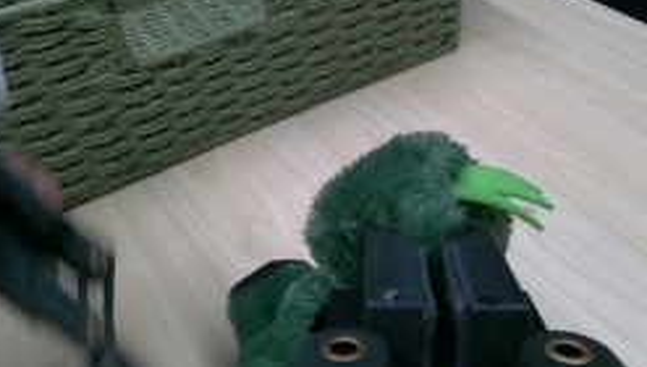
Can you tell how far point (74, 64) is from the camera? Reply in plain English. Answer: Along the camera's viewing axis, point (74, 64) is 31.4 cm out.
Depth reading at point (260, 43)? Reply in plain English. Answer: As far as I can tell, point (260, 43) is 35.9 cm from the camera.
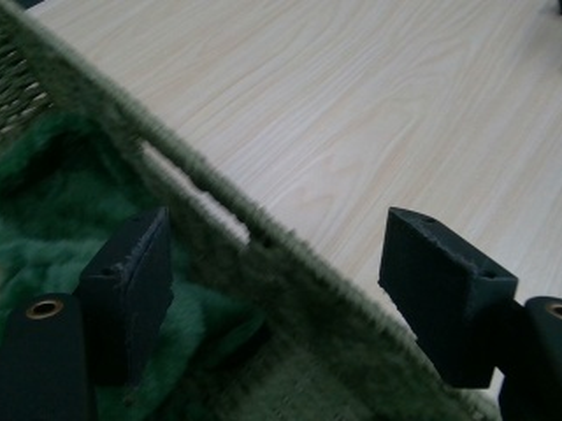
Can you tell how far point (27, 330) is from the camera? Reply in plain English. Answer: Along the camera's viewing axis, point (27, 330) is 5.9 cm out.
Depth reading at point (253, 379)? Reply in plain English. Answer: As far as I can tell, point (253, 379) is 22.2 cm from the camera.
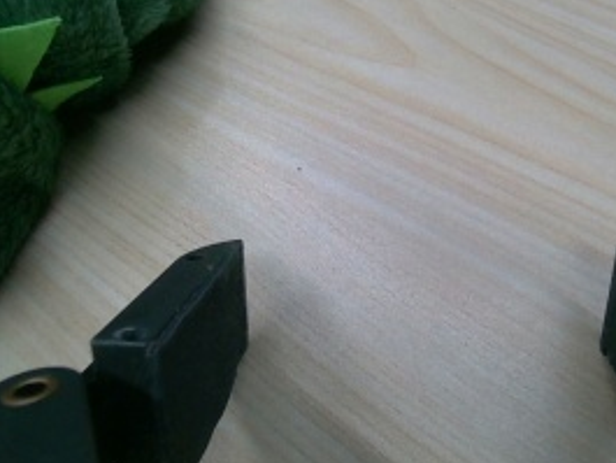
Can you tell how far point (459, 98) is from the camera? Reply in plain English. Answer: Along the camera's viewing axis, point (459, 98) is 13.4 cm out.
Depth reading at point (29, 224)? Reply in plain English. Answer: As far as I can tell, point (29, 224) is 12.7 cm from the camera.
